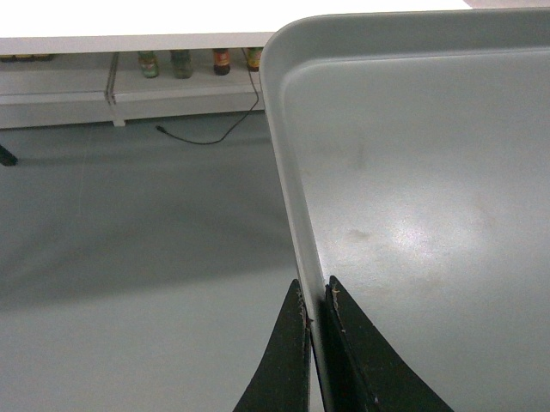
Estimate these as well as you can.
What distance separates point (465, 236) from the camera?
I'd estimate 11.4 cm.
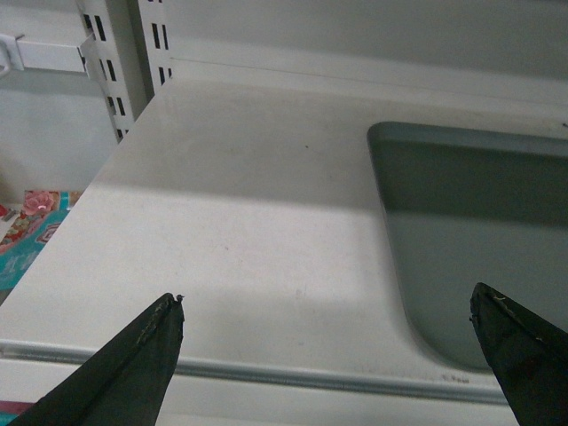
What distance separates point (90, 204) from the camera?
I'd estimate 27.2 cm.
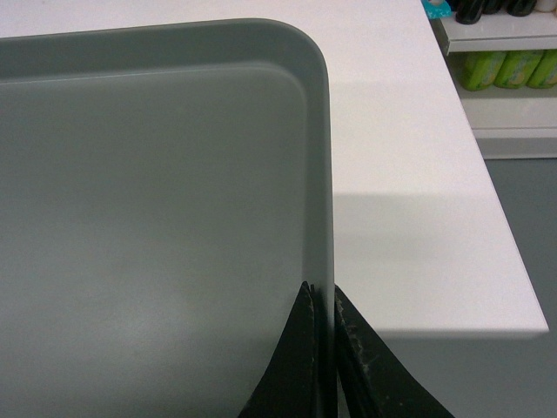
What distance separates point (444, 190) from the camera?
I'd estimate 26.1 cm.
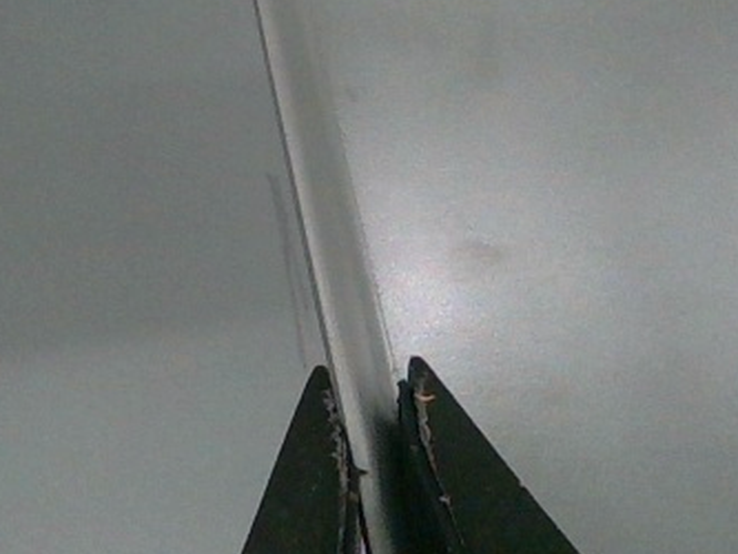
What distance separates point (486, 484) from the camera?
I'd estimate 8.0 cm.
